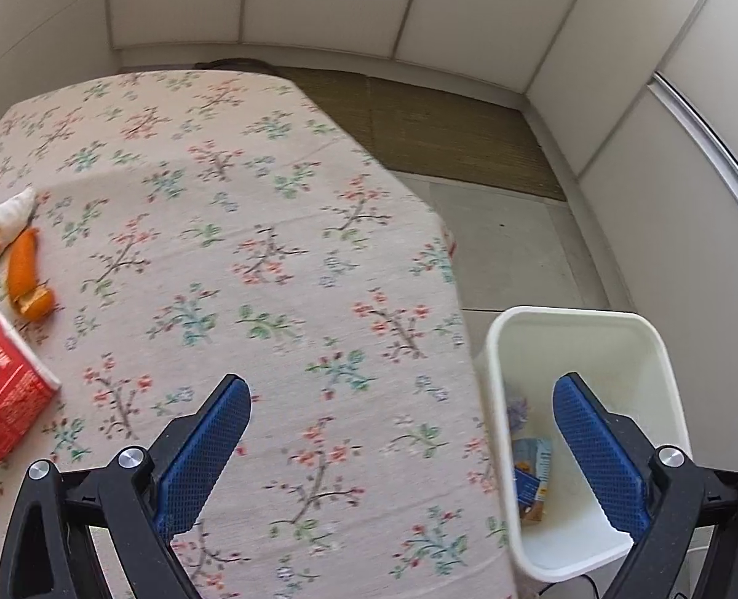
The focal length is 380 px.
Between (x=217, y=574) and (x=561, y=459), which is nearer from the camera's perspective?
(x=217, y=574)

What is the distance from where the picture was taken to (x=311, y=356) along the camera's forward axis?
0.244m

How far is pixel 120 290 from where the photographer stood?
23.4cm

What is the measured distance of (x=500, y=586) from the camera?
18.2cm

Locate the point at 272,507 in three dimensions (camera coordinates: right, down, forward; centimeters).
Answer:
(-5.8, 12.0, 19.2)

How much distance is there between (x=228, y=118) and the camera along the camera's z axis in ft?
1.111

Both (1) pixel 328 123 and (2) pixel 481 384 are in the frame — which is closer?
(2) pixel 481 384

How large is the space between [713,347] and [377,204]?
528mm

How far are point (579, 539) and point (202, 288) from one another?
1.387 feet

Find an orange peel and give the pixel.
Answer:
(26, 276)

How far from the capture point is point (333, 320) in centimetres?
25.9

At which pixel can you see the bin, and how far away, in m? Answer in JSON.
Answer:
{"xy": [644, 365], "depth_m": 0.320}

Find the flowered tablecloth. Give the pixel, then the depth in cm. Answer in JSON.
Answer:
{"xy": [257, 255], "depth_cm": 27.3}

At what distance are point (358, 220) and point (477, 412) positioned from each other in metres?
0.176

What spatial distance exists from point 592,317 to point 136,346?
37.0cm

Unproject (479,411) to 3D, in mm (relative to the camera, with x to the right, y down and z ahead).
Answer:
(74, 78, 245)

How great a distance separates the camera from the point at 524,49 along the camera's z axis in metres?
0.782

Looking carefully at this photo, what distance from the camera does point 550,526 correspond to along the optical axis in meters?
0.373

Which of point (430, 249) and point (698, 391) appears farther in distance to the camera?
point (698, 391)

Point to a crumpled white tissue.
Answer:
(5, 230)

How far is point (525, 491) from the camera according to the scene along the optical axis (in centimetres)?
40.1
